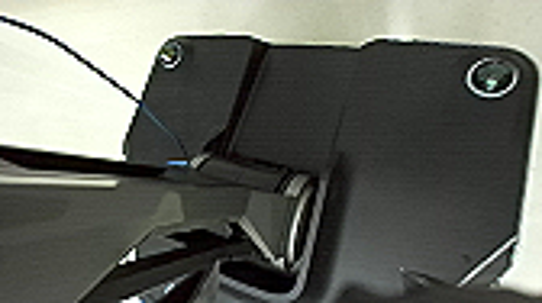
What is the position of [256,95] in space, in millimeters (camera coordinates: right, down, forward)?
(-26, -105, 542)

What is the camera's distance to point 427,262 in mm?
357

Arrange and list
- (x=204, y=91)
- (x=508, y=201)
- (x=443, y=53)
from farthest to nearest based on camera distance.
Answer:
(x=204, y=91), (x=443, y=53), (x=508, y=201)

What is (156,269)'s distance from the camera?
209 mm

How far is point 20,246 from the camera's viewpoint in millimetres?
126

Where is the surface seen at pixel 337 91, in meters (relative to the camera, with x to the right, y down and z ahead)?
(0.110, -0.098, 0.478)

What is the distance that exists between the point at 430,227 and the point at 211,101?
0.397 meters

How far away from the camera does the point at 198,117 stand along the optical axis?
533 mm

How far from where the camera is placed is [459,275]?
0.343 metres

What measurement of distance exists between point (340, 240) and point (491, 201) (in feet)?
0.612

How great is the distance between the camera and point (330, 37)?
30.19 inches

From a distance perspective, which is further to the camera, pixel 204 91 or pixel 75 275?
pixel 204 91

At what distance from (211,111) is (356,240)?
0.323 m

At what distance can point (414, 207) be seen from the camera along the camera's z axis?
0.374 meters

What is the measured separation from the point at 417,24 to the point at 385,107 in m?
0.415

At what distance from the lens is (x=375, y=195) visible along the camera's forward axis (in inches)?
15.26

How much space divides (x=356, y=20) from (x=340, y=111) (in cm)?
40.8

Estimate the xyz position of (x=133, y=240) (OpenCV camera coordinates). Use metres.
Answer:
(-0.077, 0.050, 0.164)

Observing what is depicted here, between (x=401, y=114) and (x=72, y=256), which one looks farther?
(x=401, y=114)

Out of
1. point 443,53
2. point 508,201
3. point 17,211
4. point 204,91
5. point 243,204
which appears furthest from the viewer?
point 204,91

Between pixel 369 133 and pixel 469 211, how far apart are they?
6.02 inches

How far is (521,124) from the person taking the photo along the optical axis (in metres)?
0.352

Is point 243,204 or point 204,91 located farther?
point 204,91
